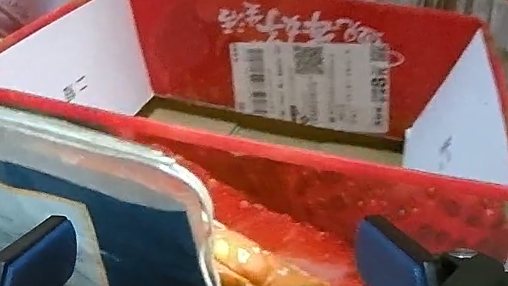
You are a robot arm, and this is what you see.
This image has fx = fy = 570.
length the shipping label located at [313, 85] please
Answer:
Estimated 5.3 inches.
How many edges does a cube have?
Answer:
Twelve edges
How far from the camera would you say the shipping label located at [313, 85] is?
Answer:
About 18.3 inches from the camera.
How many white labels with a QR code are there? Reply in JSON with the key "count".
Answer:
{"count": 1}
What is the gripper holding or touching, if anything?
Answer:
A dark blue item with a clear plastic edge
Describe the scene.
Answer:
An open red cardboard box with white inner side flaps fills most of the view, and a white printed label is stuck on its far panel. In front, a dark blue item with a clear plastic edge is at the lower left, near the dark gripper fingertips. The front of the box has a printed picture in red and orange-yellow tones.
